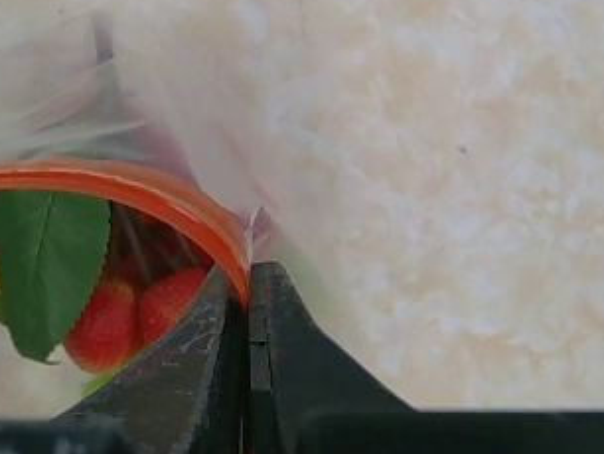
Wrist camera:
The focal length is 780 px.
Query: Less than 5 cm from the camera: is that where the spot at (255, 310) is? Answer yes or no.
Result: No.
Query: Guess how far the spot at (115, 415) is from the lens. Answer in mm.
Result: 78 mm.
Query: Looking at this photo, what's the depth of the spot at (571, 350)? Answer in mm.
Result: 437 mm.
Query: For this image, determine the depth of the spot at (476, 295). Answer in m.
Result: 0.422 m.
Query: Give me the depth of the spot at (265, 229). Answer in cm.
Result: 38.8 cm.
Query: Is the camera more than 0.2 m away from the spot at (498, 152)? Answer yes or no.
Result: Yes.
